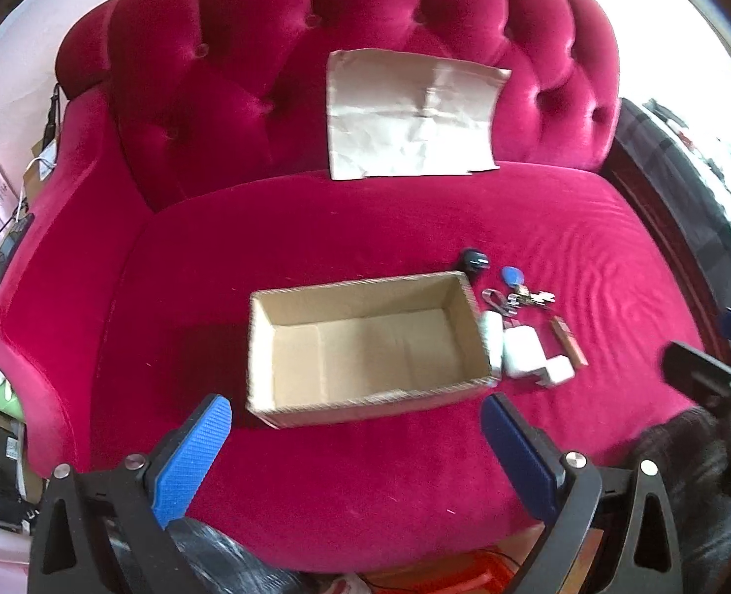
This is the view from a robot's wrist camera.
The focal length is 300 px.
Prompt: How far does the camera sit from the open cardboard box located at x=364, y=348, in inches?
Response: 12.4in.

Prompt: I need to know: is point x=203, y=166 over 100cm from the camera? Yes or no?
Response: No.

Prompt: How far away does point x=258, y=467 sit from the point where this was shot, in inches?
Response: 9.8in.

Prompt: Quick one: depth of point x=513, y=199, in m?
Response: 0.453m.

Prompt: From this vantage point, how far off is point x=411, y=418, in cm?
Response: 28.1cm.

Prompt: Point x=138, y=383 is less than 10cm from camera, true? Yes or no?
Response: No.

